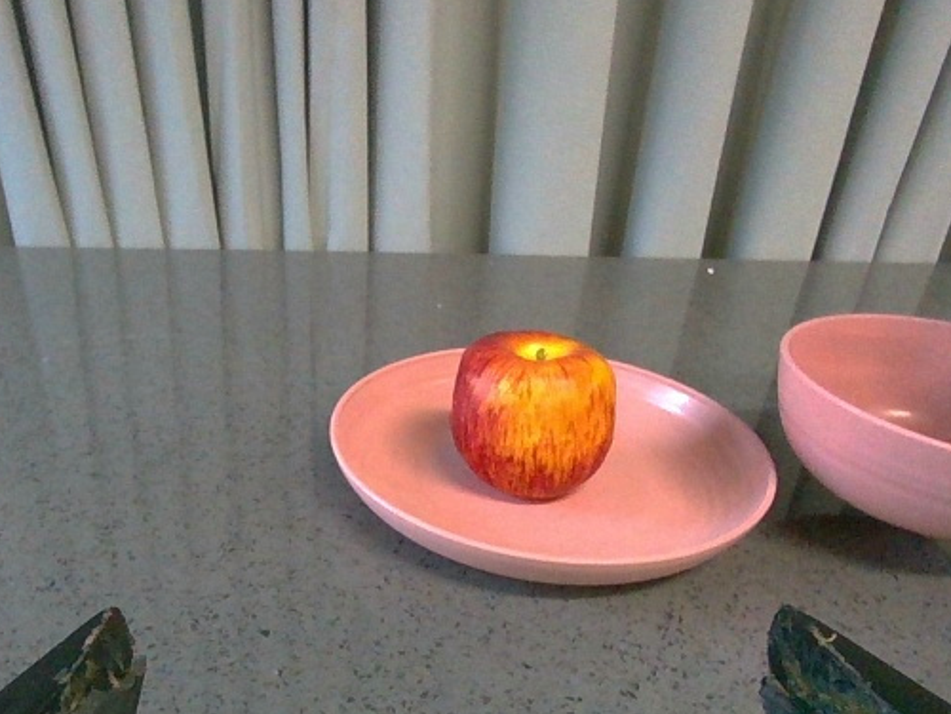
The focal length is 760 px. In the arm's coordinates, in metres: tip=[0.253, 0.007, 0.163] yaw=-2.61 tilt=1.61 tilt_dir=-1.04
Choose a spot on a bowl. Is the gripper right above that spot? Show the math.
Bowl: at (883, 429)
Going straight down, the gripper lands: below the picture
Gap right in the picture: about 0.177 m
Gap up in the picture: about 0.163 m
Picture right, in the arm's axes = (cos(yaw), sin(yaw)) = (cos(-2.61), sin(-2.61)) = (-0.862, -0.507)
Picture up, in the arm's axes = (-sin(yaw), cos(yaw)) = (0.507, -0.862)
Move = gap right * picture right + gap up * picture up = 0.177 * (-0.862, -0.507) + 0.163 * (0.507, -0.862) = (-0.070, -0.230) m
New position = tip + move = (0.253, 0.007) + (-0.070, -0.230) = (0.183, -0.223) m
Distance to move = sqrt((-0.070)^2 + (-0.230)^2) = 0.240 m
Lined up (within 0.02 m)? 0.240 >= 0.02, so no
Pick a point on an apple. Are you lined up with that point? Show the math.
Apple: at (535, 416)
Going straight down, the gripper lands: below the picture
Gap right in the picture: about 0.059 m
Gap up in the picture: about 0.193 m
Picture right, in the arm's axes = (cos(yaw), sin(yaw)) = (cos(-2.61), sin(-2.61)) = (-0.862, -0.507)
Picture up, in the arm's axes = (-sin(yaw), cos(yaw)) = (0.507, -0.862)
Move = gap right * picture right + gap up * picture up = 0.059 * (-0.862, -0.507) + 0.193 * (0.507, -0.862) = (0.047, -0.196) m
New position = tip + move = (0.253, 0.007) + (0.047, -0.196) = (0.300, -0.189) m
Distance to move = sqrt(0.047^2 + (-0.196)^2) = 0.202 m
Lined up (within 0.02 m)? 0.202 >= 0.02, so no
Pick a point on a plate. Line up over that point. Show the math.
Plate: at (655, 515)
Going straight down, the gripper lands: below the picture
Gap right in the picture: about 0.120 m
Gap up in the picture: about 0.200 m
Picture right, in the arm's axes = (cos(yaw), sin(yaw)) = (cos(-2.61), sin(-2.61)) = (-0.862, -0.507)
Picture up, in the arm's axes = (-sin(yaw), cos(yaw)) = (0.507, -0.862)
Move = gap right * picture right + gap up * picture up = 0.120 * (-0.862, -0.507) + 0.200 * (0.507, -0.862) = (-0.002, -0.233) m
New position = tip + move = (0.253, 0.007) + (-0.002, -0.233) = (0.251, -0.226) m
Distance to move = sqrt((-0.002)^2 + (-0.233)^2) = 0.233 m
Lined up to begin with (within 0.02 m)? 0.233 >= 0.02, so no
